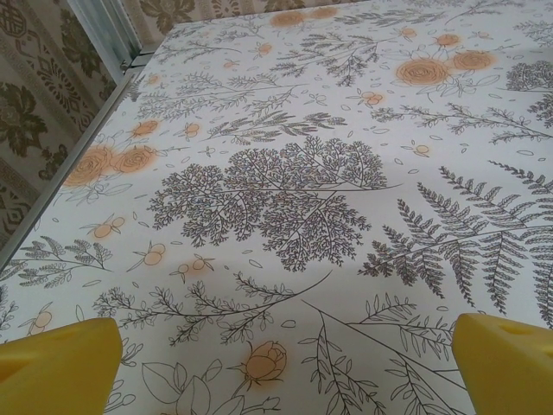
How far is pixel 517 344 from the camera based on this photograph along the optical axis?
7.1cm

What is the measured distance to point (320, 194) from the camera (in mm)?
210

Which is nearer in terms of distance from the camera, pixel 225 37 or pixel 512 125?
pixel 512 125

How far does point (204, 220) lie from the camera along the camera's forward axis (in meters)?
0.213

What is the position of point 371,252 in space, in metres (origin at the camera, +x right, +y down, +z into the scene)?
(0.049, 0.024, 0.179)

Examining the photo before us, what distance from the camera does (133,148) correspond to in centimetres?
27.3

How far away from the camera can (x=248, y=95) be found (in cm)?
29.3

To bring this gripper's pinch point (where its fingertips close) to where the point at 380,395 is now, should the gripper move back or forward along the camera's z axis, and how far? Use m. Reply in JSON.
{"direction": "forward", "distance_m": 0.043}

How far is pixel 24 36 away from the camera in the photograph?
0.323 meters

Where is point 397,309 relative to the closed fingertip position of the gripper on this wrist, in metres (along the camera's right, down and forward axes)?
(0.054, 0.014, 0.064)

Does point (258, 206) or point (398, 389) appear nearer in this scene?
point (398, 389)

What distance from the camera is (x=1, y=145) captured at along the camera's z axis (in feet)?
0.978

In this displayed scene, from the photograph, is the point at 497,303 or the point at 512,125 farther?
the point at 512,125

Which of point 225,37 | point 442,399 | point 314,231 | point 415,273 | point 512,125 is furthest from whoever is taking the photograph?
point 225,37

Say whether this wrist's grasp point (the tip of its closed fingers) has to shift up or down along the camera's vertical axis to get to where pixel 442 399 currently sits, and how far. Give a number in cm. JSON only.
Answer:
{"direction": "down", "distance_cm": 4.2}

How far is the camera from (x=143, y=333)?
0.171 meters

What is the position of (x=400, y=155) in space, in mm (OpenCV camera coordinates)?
(79, -35, 219)

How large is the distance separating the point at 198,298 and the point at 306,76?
21.3 cm

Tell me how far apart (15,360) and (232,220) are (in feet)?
0.469

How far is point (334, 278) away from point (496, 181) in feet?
0.370

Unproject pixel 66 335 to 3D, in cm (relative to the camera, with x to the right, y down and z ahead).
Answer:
(-5.1, 3.0, 7.9)

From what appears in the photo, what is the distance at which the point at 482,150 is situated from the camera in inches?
8.30

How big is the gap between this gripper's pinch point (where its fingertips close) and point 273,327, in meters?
0.073

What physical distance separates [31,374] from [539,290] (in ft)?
0.619

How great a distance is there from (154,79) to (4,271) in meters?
0.220

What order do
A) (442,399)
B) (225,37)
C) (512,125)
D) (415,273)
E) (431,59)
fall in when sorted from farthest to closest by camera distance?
(225,37) > (431,59) > (512,125) > (415,273) > (442,399)

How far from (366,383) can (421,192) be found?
4.38 inches
